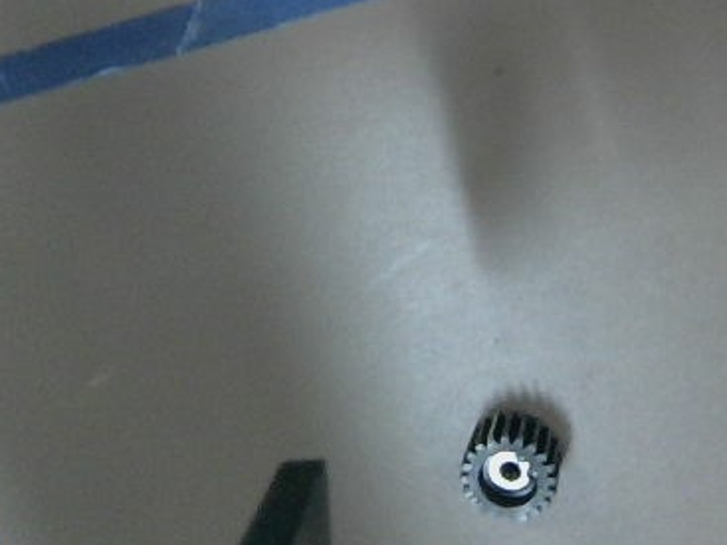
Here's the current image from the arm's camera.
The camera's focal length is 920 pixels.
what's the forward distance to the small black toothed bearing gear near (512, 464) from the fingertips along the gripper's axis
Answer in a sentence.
For the fingertips to be even with the small black toothed bearing gear near (512, 464), the arm must advance 0.04 m.
